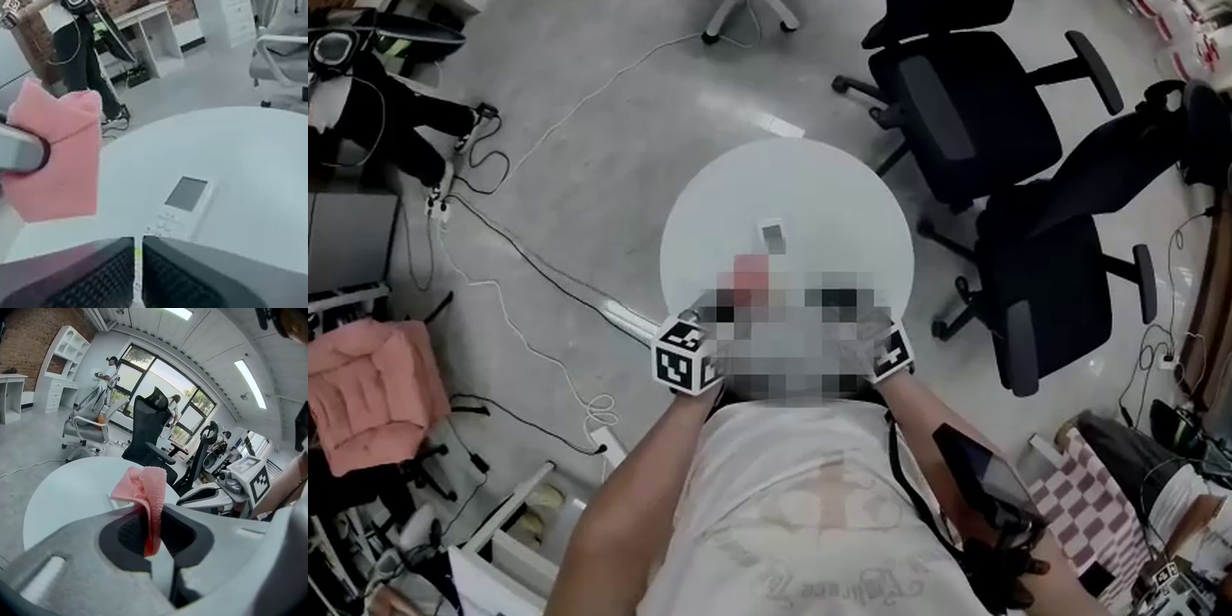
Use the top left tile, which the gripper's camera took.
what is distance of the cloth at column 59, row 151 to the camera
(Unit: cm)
I'd estimate 15.1 centimeters.
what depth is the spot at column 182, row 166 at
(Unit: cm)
About 30.5 centimeters.
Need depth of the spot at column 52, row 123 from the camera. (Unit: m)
0.146 meters, roughly.
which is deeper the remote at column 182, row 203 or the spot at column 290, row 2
It's the spot at column 290, row 2.
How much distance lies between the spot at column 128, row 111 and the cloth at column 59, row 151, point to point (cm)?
191.0 centimeters or so.
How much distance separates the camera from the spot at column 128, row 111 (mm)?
Approximately 2014 millimeters.
